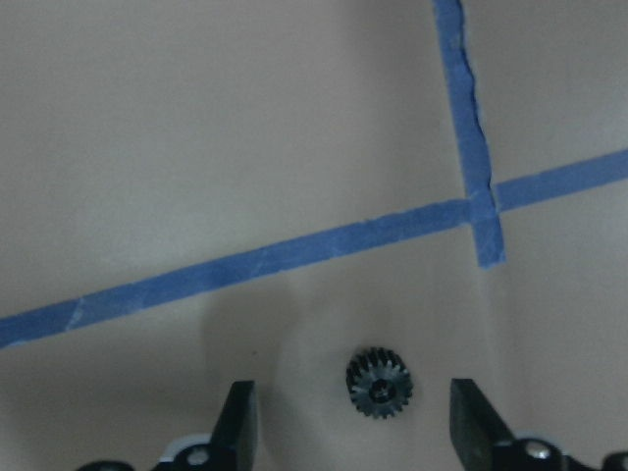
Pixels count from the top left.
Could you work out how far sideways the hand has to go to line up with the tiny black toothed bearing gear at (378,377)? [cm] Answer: Something like 0.9 centimeters right.
